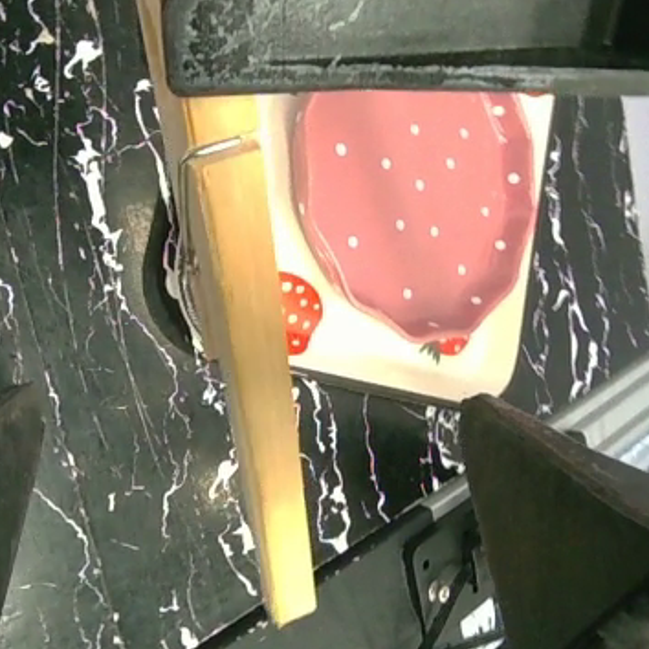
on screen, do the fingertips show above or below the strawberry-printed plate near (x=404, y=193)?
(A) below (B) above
(A)
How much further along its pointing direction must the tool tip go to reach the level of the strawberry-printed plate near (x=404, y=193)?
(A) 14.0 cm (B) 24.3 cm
(B)
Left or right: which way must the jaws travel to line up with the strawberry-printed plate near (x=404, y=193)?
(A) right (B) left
(A)
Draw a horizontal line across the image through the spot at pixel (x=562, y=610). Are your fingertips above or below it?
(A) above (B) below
(A)
